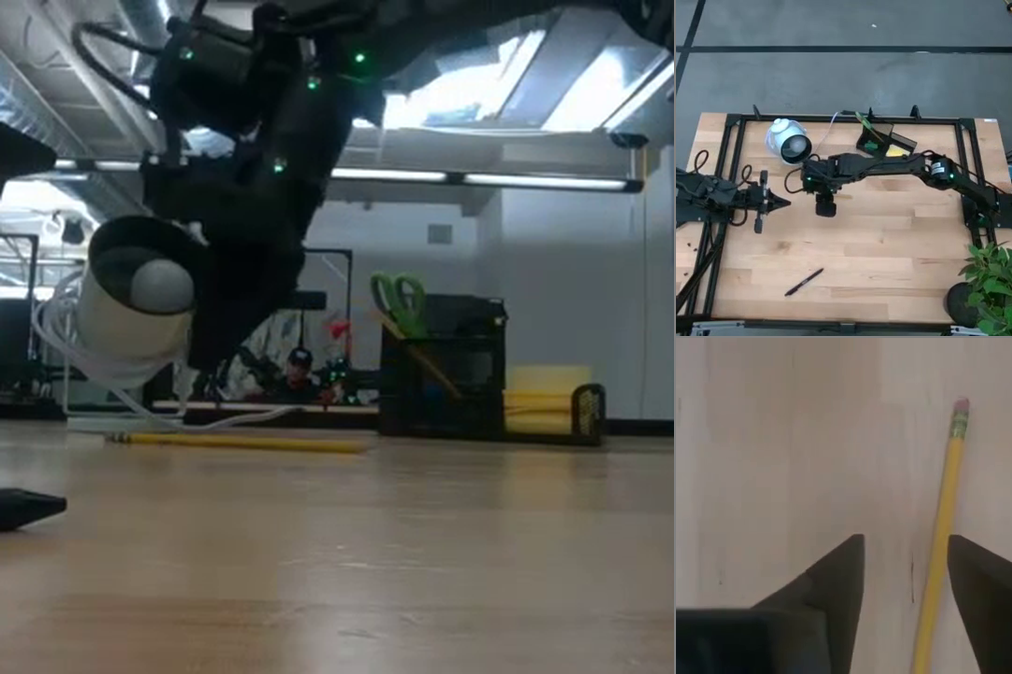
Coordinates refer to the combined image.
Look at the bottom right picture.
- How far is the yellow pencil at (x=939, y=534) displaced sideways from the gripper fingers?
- Close to 2.2 centimeters to the right.
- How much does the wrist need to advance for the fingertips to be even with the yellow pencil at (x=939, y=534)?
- 4.3 centimeters.
